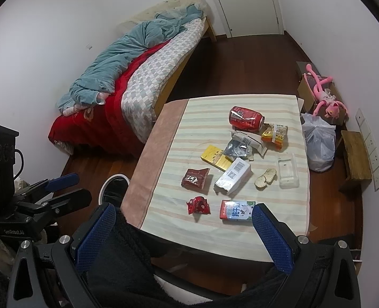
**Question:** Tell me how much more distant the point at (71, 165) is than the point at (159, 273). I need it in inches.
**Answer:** Around 50.1 inches.

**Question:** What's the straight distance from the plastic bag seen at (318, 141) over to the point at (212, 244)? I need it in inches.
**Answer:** Around 31.4 inches.

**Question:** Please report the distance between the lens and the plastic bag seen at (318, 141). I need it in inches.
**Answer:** Around 27.6 inches.

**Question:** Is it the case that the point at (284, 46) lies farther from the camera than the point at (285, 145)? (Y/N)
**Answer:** Y.

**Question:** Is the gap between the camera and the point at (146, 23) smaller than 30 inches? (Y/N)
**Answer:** N.

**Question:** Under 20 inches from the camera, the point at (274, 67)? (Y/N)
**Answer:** N.

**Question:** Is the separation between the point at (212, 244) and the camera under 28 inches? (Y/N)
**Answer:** Y.

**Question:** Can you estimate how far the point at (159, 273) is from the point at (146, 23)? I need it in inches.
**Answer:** Around 73.9 inches.

